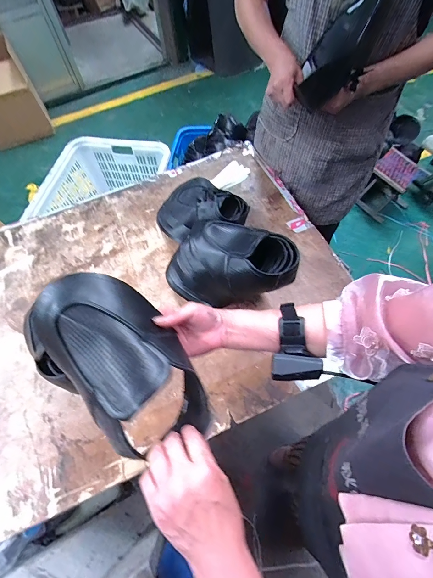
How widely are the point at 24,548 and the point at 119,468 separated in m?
0.753

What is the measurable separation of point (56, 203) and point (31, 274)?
0.838 metres

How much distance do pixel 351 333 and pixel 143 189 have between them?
820mm

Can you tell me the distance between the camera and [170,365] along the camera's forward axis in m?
0.344

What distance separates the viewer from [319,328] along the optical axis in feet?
1.299

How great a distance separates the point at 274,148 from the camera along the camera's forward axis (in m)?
0.900

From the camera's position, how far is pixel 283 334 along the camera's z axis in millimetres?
406

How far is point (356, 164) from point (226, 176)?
1.291 feet

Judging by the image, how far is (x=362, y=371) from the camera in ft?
1.211

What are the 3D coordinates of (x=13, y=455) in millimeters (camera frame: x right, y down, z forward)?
(-435, 357, 626)

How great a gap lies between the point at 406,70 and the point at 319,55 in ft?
0.671

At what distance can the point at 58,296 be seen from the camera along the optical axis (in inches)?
13.57

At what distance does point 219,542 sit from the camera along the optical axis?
0.890 ft

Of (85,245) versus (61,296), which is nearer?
(61,296)

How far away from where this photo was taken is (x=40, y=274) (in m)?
0.834

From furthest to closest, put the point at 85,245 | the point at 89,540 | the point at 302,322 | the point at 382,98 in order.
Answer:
the point at 85,245, the point at 382,98, the point at 89,540, the point at 302,322

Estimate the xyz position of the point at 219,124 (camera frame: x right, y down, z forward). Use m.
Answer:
(0.018, -0.858, 1.503)

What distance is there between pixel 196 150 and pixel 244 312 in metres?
1.375

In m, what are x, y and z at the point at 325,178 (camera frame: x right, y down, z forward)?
(0.338, -0.341, 0.890)

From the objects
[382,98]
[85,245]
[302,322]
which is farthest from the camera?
[85,245]

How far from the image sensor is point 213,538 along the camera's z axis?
0.272 meters

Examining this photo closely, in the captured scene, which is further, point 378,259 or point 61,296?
point 378,259

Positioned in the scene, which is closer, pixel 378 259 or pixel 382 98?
pixel 382 98
